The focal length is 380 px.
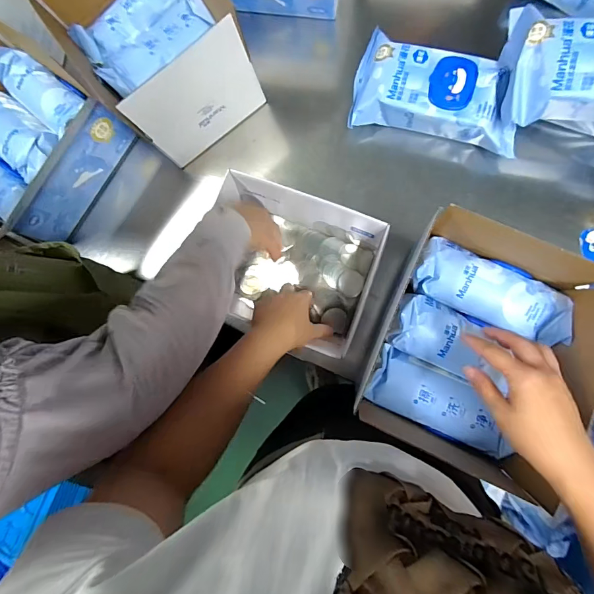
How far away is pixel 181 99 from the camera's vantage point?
514mm

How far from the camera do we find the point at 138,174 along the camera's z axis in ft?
2.430

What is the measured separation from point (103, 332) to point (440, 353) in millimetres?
384

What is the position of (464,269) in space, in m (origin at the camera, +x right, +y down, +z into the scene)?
(0.214, -0.037, 0.476)

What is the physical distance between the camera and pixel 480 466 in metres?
0.468

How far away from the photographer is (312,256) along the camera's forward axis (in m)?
0.606

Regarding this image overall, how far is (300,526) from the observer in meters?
0.221

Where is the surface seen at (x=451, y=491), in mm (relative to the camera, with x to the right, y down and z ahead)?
(130, 162, 329)

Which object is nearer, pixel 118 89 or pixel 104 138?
pixel 118 89

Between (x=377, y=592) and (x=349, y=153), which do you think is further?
(x=349, y=153)

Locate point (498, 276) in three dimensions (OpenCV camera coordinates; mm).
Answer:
(257, -29, 476)

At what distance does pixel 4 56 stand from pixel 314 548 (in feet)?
2.535

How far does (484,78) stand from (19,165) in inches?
27.96

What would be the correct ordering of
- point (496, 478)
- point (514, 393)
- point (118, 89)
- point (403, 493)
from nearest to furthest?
point (403, 493) → point (514, 393) → point (496, 478) → point (118, 89)

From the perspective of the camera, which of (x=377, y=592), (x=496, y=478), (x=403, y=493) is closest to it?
(x=377, y=592)

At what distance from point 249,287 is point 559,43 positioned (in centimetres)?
53.3

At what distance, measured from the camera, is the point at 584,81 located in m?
0.449

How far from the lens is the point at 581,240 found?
1.854 feet

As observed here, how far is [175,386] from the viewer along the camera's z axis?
0.365 meters

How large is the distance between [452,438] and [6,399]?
46.3 centimetres

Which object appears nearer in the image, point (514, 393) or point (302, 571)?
point (302, 571)

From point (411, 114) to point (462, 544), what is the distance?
54.4 centimetres

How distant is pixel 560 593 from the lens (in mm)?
213
